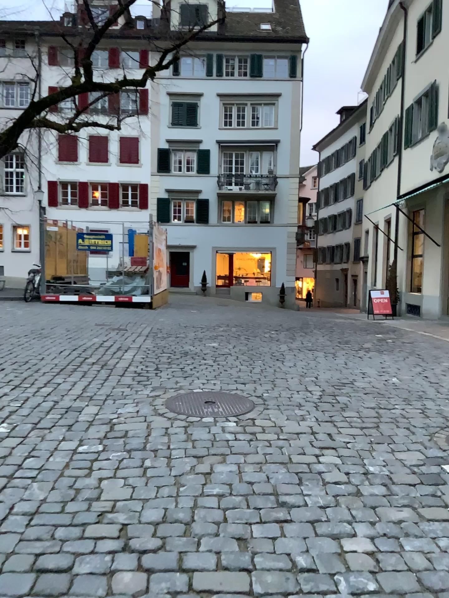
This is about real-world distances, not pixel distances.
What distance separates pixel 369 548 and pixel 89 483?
1.51 metres

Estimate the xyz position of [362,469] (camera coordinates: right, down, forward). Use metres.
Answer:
(0.85, 1.08, 3.03)

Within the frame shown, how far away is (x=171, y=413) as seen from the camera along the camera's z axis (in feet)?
13.2

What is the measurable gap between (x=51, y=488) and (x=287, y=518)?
4.23ft

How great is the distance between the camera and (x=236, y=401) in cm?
435

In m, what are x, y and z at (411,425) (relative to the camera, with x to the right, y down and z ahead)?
(1.45, 1.03, 3.85)

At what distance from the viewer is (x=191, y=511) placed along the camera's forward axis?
2508 mm

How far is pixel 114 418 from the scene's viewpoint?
3861 millimetres

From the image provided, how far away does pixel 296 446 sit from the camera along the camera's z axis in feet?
11.0

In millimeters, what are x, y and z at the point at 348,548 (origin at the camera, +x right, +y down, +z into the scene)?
(560, 1151, 2232)

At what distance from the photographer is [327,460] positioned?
3.15m

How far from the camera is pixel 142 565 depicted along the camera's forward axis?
2076mm

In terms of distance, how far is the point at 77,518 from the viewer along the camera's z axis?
2.43m

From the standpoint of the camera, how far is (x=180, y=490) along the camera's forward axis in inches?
107

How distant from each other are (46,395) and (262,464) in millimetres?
2234
